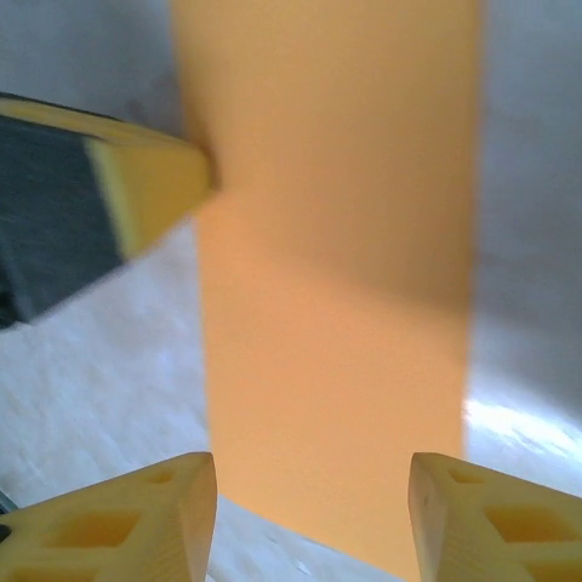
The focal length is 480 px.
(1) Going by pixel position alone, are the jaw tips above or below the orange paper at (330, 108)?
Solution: below
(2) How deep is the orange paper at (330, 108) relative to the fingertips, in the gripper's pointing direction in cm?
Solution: about 7cm
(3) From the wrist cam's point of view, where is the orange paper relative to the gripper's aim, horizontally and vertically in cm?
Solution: 0cm to the right and 6cm up
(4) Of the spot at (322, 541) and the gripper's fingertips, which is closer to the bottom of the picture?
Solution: the spot at (322, 541)
